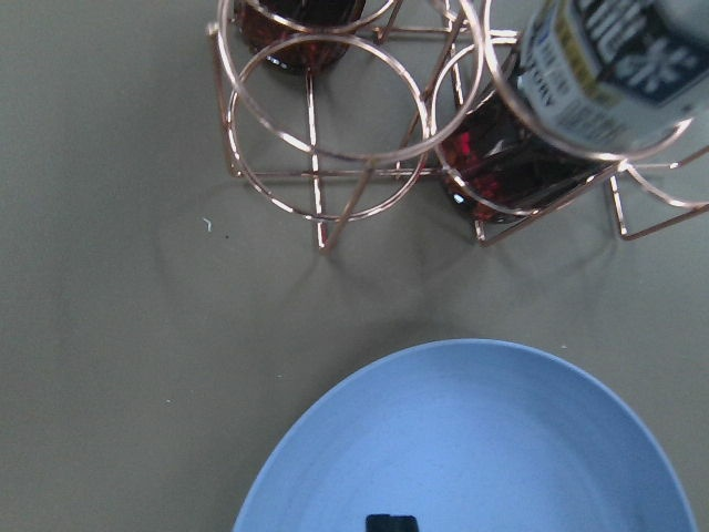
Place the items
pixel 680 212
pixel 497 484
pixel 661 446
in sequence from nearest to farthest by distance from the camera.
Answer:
pixel 497 484 < pixel 661 446 < pixel 680 212

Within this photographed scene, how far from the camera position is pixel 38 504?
22.3cm

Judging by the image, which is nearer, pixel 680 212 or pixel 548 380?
pixel 548 380

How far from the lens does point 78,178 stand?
0.254 m

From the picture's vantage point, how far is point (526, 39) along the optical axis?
0.581 ft

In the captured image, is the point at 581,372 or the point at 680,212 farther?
the point at 680,212

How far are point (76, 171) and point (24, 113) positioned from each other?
0.131 feet

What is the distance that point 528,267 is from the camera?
0.952 feet

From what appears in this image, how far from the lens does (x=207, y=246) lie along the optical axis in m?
0.259

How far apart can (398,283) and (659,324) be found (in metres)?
0.157

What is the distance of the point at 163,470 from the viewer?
23.5cm

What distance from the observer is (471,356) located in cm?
25.0

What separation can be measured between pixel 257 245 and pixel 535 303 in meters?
0.155

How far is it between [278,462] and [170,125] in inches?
6.96

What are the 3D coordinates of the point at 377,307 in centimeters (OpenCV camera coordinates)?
(1.2, 2.0, 26.9)

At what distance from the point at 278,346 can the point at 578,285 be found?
17.2 cm

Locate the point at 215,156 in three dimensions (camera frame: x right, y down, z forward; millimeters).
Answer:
(-73, -59, 270)

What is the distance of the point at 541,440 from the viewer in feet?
0.880

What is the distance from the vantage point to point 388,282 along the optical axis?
0.897ft

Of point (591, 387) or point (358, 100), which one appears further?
point (358, 100)

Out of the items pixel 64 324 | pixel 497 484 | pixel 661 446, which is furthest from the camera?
pixel 661 446

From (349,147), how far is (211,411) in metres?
0.155

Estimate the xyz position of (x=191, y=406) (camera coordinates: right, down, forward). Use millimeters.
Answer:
(-77, 65, 243)
